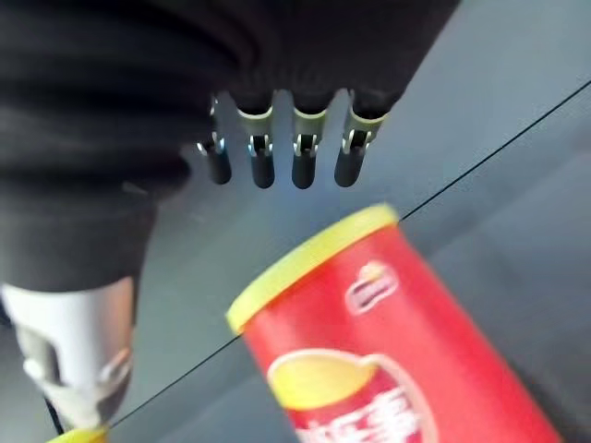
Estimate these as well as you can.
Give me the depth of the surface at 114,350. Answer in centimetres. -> 8.4 cm
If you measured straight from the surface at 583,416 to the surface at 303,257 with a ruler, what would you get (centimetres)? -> 23.6 cm
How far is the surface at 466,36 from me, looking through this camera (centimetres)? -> 26.6 cm
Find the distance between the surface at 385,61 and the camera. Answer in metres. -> 0.067 m
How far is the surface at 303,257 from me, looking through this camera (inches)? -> 4.3 in
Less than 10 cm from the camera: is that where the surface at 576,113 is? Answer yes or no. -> no
